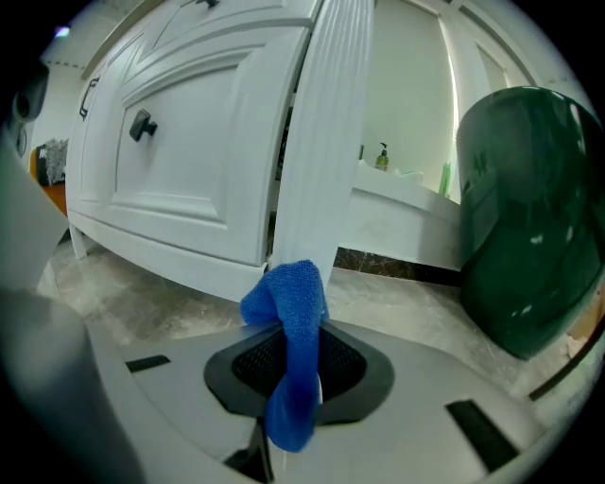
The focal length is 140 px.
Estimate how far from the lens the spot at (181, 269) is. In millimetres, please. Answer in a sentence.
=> In camera coordinates, the spot at (181, 269) has a depth of 121 millimetres.
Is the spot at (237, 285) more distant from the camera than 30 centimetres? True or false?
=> False.
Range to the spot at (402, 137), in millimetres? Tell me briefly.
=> The spot at (402, 137) is at a depth of 559 millimetres.
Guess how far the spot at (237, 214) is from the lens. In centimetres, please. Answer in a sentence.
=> The camera sees the spot at (237, 214) at a depth of 9.9 centimetres.
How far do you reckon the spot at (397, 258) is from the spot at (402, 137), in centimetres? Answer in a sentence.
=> The actual distance between the spot at (397, 258) and the spot at (402, 137) is close to 64.4 centimetres.
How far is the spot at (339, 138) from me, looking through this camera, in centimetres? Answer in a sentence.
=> Relative to the camera, the spot at (339, 138) sits at a depth of 7.6 centimetres.
